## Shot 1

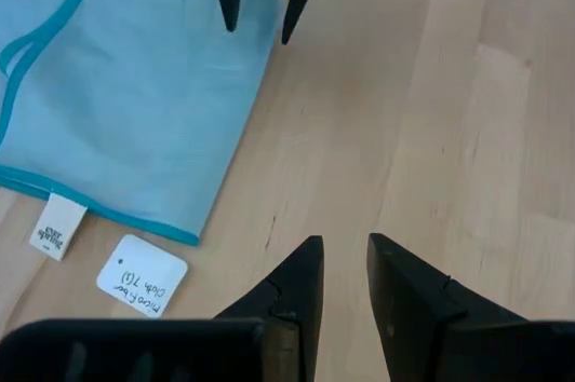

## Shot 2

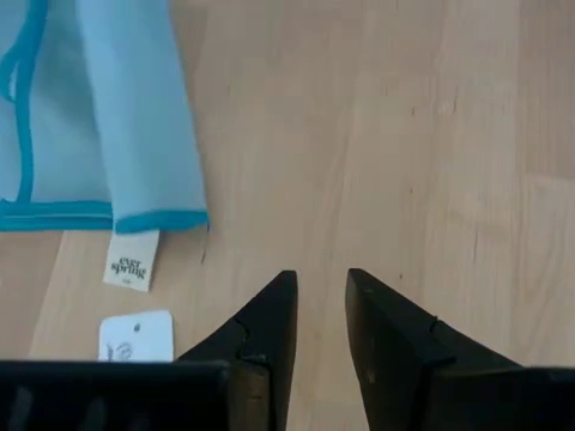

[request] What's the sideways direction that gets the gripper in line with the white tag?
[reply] Left.
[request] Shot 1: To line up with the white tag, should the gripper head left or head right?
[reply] Left.
